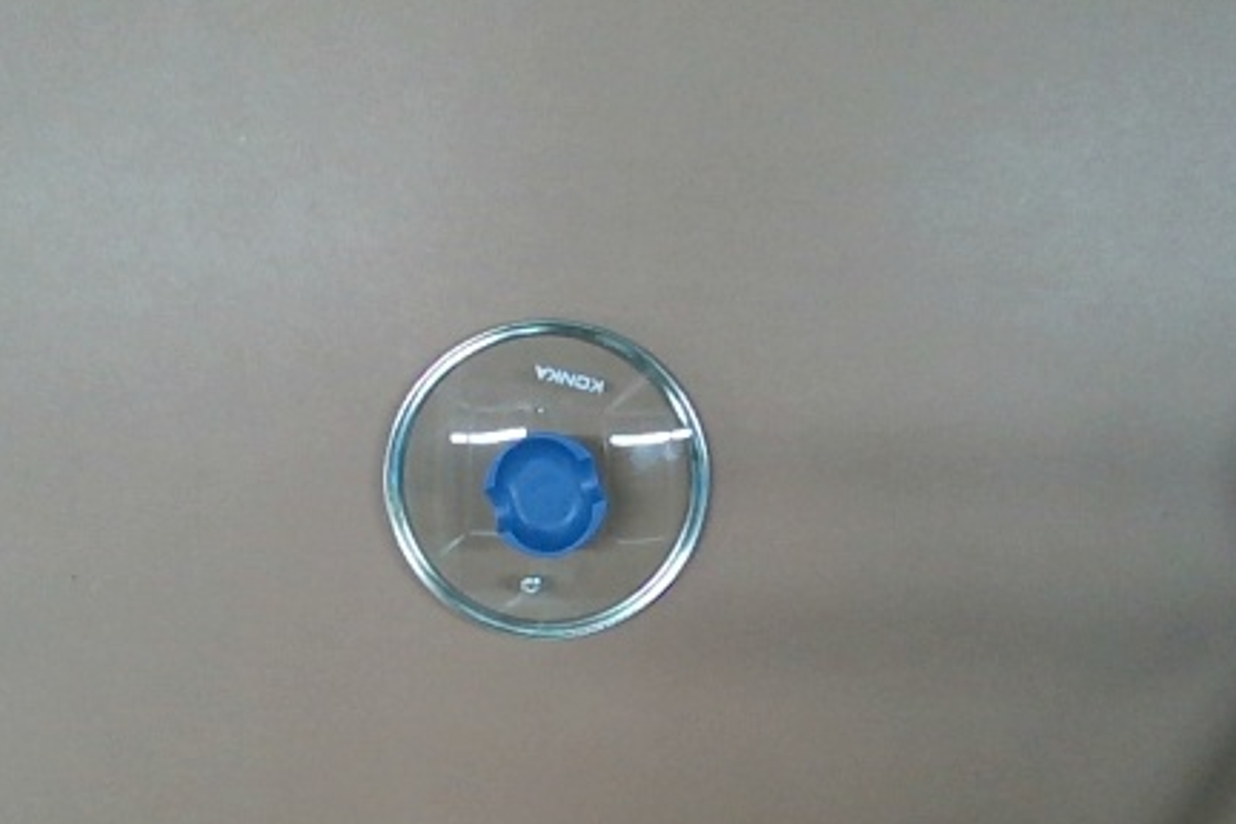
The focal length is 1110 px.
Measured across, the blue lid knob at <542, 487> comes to 2.1 in.
